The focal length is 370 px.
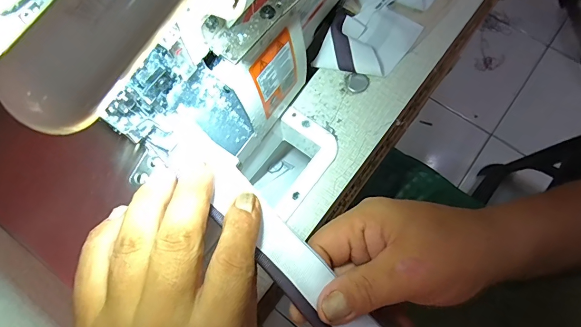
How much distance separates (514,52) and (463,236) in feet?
4.292

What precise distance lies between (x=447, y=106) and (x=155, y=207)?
46.15 inches

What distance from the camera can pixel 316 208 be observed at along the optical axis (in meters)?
0.318

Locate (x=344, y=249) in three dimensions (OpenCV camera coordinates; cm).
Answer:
(3.4, 5.4, 22.8)

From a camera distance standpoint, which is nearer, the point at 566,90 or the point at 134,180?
the point at 134,180

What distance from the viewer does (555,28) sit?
50.59 inches

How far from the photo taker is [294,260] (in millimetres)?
218

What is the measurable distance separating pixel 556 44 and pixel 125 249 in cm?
153.6

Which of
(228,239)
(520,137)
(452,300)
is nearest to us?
(228,239)

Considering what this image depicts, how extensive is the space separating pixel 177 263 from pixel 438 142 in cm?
114.0

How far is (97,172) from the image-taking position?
0.227m

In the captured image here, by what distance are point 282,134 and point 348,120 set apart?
73 mm

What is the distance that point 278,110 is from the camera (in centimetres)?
34.8

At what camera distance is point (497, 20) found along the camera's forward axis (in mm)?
1292

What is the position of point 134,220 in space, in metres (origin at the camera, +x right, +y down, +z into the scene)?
(-0.080, 0.029, 0.186)

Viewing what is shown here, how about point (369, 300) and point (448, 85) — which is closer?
point (369, 300)

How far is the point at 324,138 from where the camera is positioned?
33.6 centimetres

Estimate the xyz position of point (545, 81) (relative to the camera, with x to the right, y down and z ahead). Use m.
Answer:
(0.851, -0.273, 1.223)

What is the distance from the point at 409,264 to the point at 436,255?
1.6 cm

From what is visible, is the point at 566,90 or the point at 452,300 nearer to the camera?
the point at 452,300

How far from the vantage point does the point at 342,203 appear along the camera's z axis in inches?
13.29

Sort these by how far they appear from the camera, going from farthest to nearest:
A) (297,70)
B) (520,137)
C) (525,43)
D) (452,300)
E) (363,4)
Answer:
(525,43) → (520,137) → (363,4) → (297,70) → (452,300)

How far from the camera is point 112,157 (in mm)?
229
